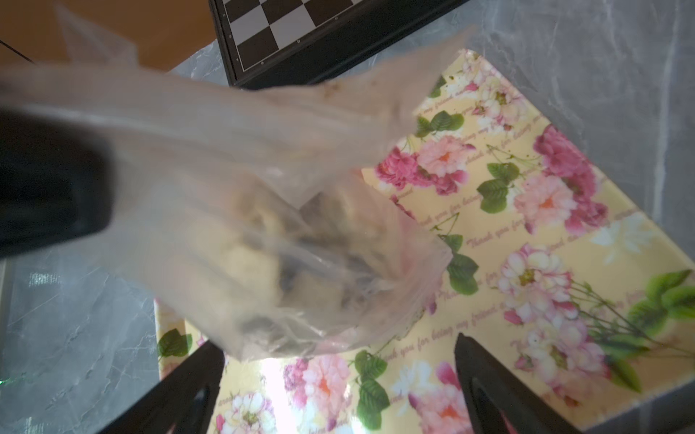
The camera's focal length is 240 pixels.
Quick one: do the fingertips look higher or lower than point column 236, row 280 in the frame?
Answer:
Lower
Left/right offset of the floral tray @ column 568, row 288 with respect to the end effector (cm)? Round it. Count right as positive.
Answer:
12
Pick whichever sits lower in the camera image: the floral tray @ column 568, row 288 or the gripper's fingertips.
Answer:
The gripper's fingertips
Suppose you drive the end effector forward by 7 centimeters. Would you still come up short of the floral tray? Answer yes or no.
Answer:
No
